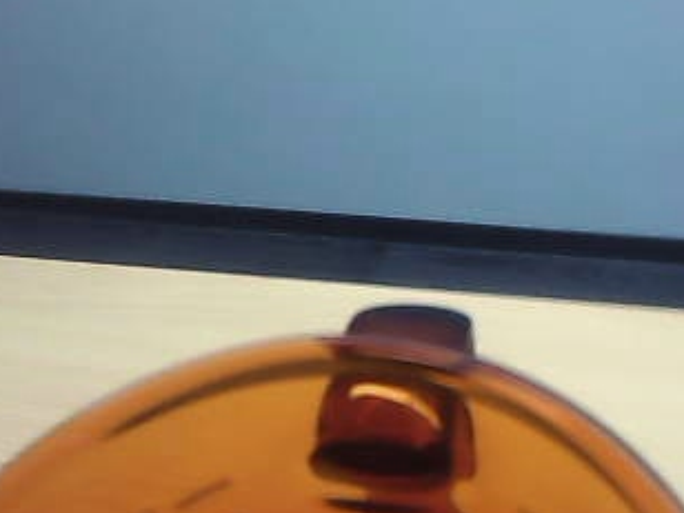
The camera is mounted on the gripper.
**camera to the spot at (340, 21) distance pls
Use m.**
1.75 metres

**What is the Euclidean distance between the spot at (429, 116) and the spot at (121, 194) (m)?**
0.73 metres

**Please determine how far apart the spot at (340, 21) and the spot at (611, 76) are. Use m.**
0.48 metres

